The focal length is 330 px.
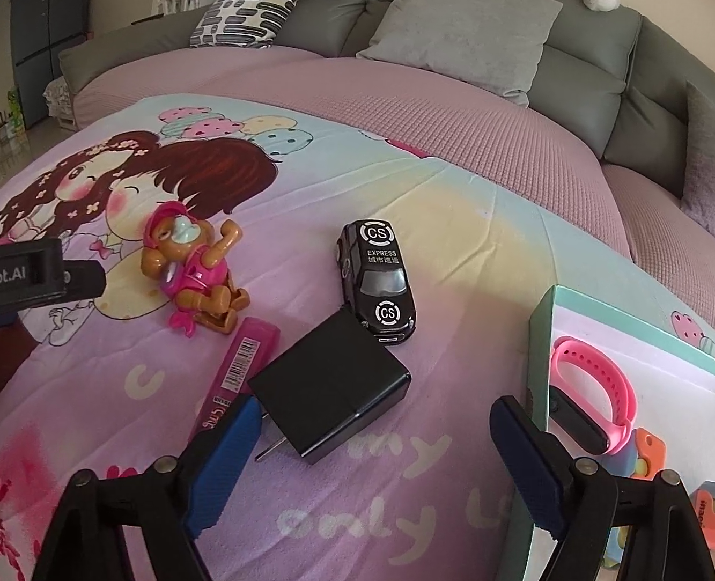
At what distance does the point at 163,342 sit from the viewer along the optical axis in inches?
5.62

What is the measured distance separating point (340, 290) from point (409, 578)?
140mm

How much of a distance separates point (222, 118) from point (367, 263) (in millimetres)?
285

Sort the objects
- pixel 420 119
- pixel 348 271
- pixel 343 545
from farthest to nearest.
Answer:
pixel 420 119
pixel 348 271
pixel 343 545

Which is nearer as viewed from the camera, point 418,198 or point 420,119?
point 418,198

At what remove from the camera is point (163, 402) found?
123mm

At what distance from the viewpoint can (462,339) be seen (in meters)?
0.162

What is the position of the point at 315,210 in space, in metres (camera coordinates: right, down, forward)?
(-0.028, -0.053, 0.213)

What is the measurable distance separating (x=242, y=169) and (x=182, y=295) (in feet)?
0.455

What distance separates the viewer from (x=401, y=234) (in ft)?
0.685

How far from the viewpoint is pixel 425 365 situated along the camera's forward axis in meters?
0.151

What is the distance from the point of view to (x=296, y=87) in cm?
43.6

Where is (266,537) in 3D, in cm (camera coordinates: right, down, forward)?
(-3.6, 9.1, 9.5)

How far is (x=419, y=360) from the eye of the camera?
5.99 inches

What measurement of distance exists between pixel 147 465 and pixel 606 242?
1.447ft

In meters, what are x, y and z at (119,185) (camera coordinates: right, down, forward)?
(-0.201, -0.091, 0.216)

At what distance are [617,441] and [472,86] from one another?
0.687 m

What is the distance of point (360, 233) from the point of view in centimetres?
16.6

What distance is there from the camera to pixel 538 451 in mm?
70

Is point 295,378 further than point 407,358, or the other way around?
point 407,358

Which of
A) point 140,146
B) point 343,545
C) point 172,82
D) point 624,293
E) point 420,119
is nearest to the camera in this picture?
point 343,545

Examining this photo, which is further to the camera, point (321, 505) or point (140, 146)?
point (140, 146)

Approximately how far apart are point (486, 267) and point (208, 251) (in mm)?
162
